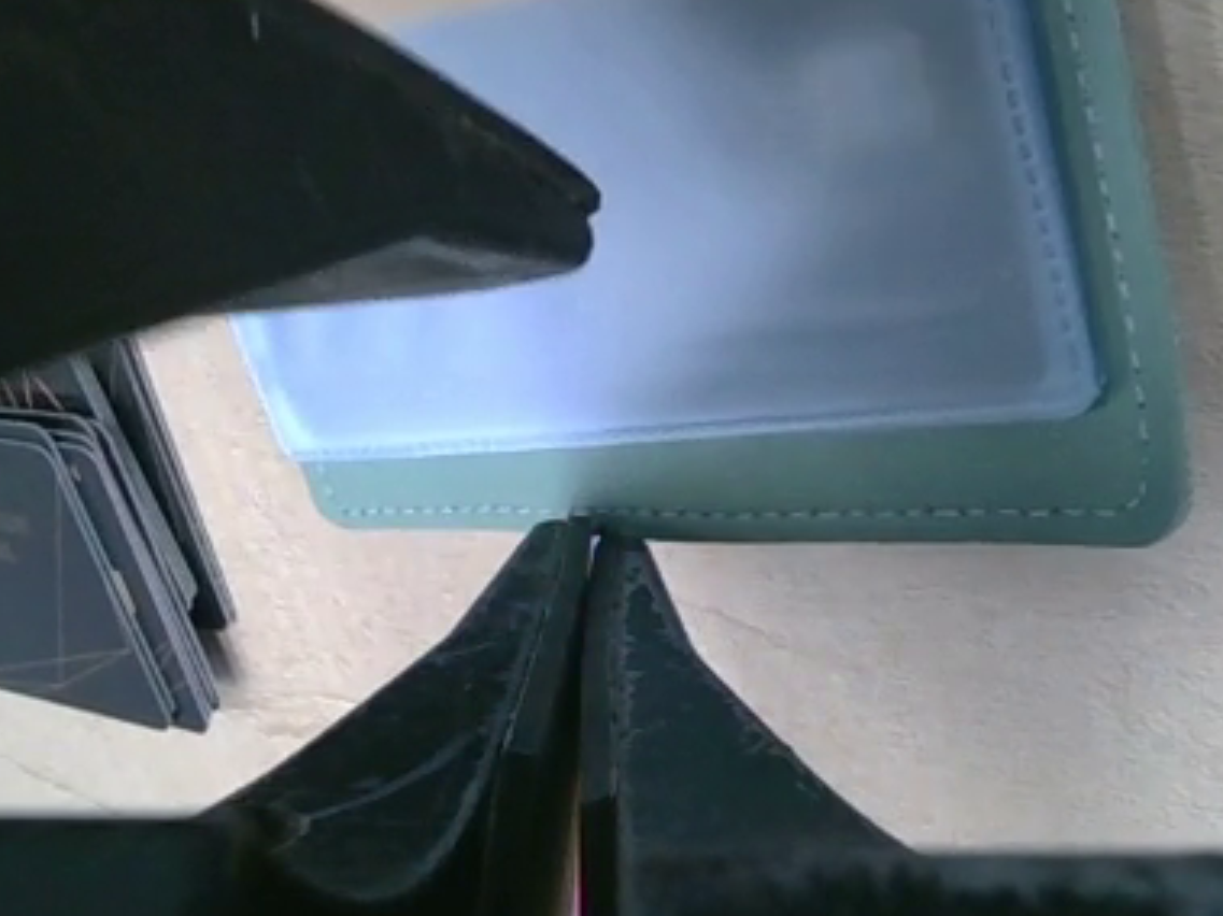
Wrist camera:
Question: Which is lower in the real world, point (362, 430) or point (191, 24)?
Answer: Point (362, 430).

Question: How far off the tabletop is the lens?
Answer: 11.5 centimetres.

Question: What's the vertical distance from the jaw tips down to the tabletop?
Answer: 1.5 centimetres.

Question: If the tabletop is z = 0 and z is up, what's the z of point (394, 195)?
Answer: 5.8 centimetres.

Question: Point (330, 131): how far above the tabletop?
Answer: 6.3 centimetres.

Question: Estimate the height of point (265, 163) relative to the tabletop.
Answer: 6.8 centimetres.

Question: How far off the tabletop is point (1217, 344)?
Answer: 0.0 centimetres.

